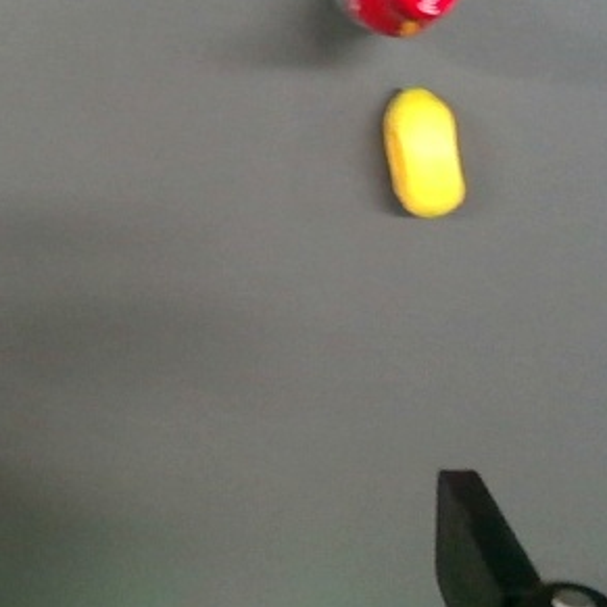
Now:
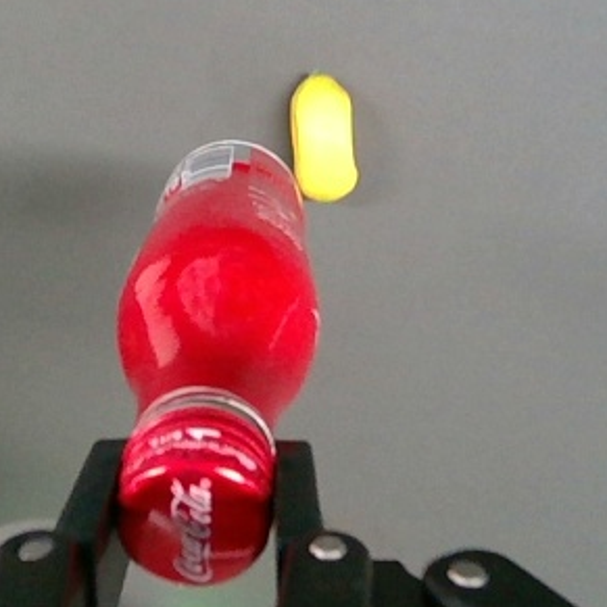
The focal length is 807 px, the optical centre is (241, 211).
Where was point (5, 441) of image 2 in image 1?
[116, 496]
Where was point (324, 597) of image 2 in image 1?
on the gripper
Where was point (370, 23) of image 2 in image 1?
[459, 30]
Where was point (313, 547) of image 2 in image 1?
on the gripper
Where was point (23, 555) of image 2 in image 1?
on the gripper
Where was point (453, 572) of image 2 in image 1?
on the gripper
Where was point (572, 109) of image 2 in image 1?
out of view
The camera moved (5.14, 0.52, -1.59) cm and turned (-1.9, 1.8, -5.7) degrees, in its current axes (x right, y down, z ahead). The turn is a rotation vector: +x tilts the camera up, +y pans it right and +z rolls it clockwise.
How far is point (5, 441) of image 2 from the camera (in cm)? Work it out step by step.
In image 1: (116, 496)
Lens distortion: small
Corrected for the turn = (116, 496) rotated by (1.9, -1.8, 5.7) degrees = (65, 453)
Disparity in x = 65 - 5 = 60 px
Pixels from centre = 65 - 241 = -176 px
Depth = (focal length × move right - pixels from centre × move ahead) / disparity = (807 × 5.14 - (-176) × (-1.59)) / 60 = (4147.98 - 279.84) / 60 = 3868.14 / 60 = 64.5 cm
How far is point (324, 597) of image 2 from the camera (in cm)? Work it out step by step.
In image 1: it moves with the camera, so can't triangulate
Depth by eye ≈ 9.8 cm
